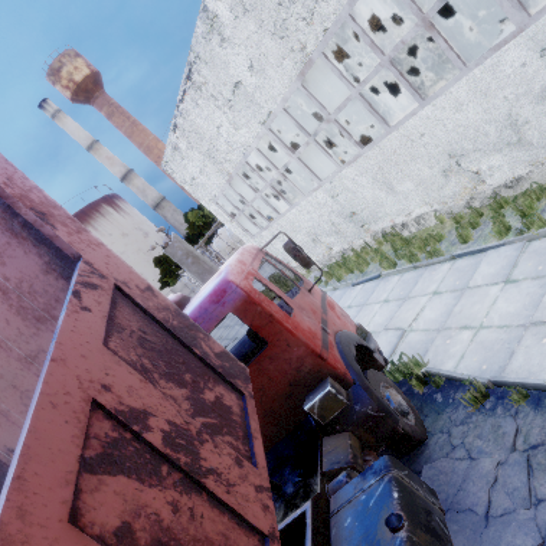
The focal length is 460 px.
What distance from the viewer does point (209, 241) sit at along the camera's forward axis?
202 feet

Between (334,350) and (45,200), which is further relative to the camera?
(334,350)

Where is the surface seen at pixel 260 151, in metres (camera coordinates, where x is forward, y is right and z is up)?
(15.61, -0.32, 3.93)

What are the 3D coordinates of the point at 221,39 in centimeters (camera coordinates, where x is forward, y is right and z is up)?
(1242, -123, 592)

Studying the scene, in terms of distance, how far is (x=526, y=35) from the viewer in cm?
717

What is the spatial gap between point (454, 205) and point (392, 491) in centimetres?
887

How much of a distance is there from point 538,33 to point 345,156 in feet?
53.7

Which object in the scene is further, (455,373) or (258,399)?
(455,373)

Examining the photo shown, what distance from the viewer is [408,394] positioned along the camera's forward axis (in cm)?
755

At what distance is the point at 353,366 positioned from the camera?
5743mm

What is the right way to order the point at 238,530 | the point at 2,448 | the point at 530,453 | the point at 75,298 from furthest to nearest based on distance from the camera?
the point at 530,453
the point at 2,448
the point at 75,298
the point at 238,530

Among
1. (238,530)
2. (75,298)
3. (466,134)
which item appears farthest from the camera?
(466,134)

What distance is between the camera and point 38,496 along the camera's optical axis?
1.89 meters

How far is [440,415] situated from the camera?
255 inches

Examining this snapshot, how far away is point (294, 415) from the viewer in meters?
5.82

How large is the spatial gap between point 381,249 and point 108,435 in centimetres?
1181

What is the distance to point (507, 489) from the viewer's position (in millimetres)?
4667

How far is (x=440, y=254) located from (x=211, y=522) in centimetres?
906

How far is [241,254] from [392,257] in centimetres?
793

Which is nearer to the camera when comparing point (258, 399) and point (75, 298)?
point (75, 298)

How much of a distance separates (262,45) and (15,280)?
31.5 feet

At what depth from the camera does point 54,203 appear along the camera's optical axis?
3.63m

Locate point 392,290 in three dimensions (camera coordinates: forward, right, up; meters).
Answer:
(11.41, 3.08, -0.46)
